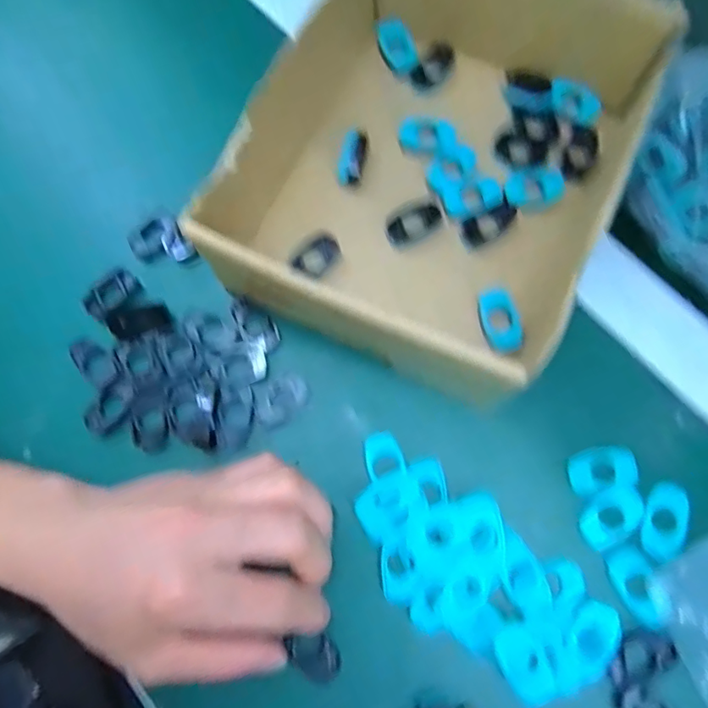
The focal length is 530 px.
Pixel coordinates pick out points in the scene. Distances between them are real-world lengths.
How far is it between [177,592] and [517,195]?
0.859 feet

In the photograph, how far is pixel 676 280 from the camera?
0.296 meters

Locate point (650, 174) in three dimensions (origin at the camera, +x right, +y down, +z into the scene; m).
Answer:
(0.155, -0.094, 0.279)

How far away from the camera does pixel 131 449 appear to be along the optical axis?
0.915 ft

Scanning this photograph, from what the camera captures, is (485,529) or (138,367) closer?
(485,529)

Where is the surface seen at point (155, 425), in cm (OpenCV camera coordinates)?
(-10.5, 3.8, 28.1)

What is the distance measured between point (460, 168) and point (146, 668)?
0.290 meters

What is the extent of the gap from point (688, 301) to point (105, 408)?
324 millimetres

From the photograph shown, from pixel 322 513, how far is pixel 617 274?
0.204m

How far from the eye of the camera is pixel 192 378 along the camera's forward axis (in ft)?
0.941

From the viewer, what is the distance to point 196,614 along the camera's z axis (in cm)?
20.5

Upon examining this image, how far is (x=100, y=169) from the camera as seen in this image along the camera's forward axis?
1.043m

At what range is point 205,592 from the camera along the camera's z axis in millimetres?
206

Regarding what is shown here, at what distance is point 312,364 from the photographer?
0.286 m

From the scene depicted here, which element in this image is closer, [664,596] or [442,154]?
[664,596]

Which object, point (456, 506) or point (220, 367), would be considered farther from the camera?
point (220, 367)

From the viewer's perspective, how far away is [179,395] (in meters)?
0.285

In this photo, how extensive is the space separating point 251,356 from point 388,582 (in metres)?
0.132

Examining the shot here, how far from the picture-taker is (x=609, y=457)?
0.268 m

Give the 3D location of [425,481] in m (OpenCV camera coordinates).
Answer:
(0.036, 0.064, 0.268)

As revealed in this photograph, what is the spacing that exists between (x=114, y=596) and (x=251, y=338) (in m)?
0.137
